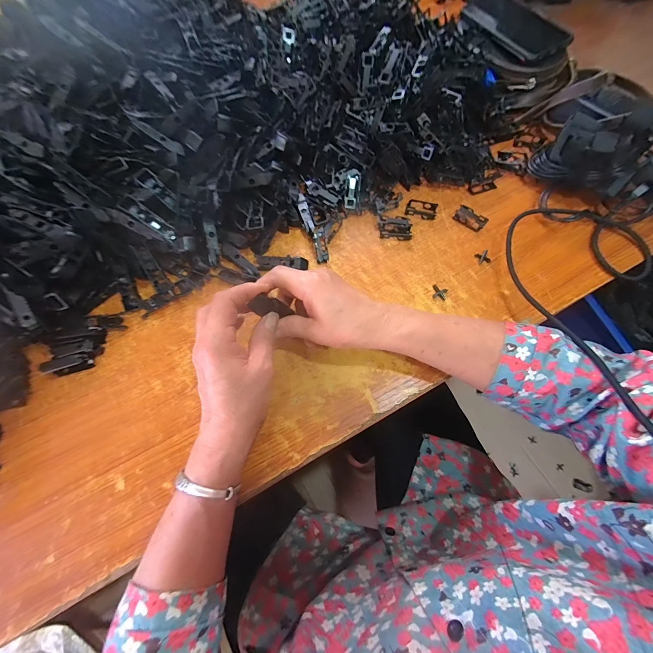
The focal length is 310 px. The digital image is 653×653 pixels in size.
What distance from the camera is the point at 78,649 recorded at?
0.284 meters

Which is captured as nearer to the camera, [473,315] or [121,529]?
[121,529]

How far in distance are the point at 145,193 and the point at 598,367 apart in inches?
19.27

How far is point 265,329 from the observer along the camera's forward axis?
29.1 centimetres

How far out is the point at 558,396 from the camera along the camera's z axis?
27.4cm

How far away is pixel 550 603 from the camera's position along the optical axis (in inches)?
7.89

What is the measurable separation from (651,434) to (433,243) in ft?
0.882

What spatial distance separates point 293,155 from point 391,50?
0.534 feet

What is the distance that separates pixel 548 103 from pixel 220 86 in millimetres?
459

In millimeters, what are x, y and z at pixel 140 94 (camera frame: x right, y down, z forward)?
(-234, -292, 387)

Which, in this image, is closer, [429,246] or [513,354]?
[513,354]

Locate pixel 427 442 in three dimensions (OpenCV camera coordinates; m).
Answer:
(0.142, 0.164, 0.433)

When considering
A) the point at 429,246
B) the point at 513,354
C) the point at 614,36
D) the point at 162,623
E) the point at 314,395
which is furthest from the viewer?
the point at 614,36

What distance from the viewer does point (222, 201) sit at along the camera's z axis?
38.3 cm

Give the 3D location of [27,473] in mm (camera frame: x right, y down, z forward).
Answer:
(-299, 147, 307)

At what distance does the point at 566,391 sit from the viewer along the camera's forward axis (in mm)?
267

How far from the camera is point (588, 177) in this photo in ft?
1.220

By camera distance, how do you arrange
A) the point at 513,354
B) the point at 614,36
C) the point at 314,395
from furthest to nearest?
the point at 614,36, the point at 314,395, the point at 513,354

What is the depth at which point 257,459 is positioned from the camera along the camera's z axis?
0.996 ft

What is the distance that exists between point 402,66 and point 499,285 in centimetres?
28.7

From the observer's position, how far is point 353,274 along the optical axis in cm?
37.9

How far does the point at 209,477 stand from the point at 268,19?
1.886 feet

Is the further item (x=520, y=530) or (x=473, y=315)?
(x=473, y=315)
